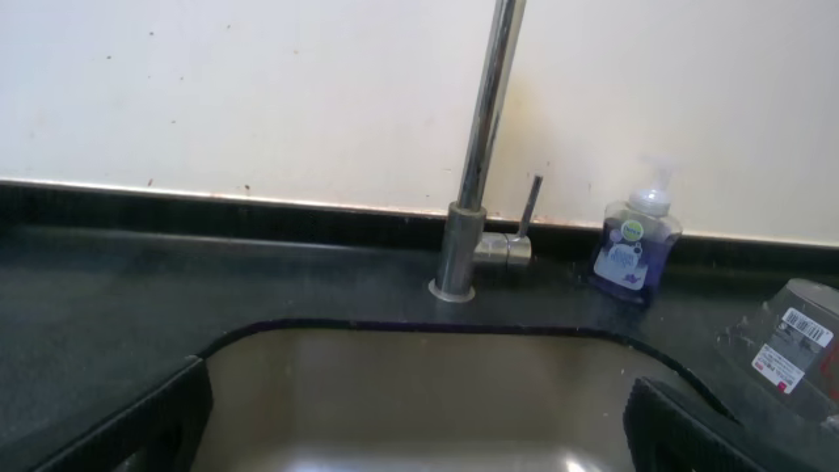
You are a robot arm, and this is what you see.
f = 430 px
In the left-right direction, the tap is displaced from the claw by 4.7 cm to the right.
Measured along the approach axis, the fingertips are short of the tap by 28.5 cm.
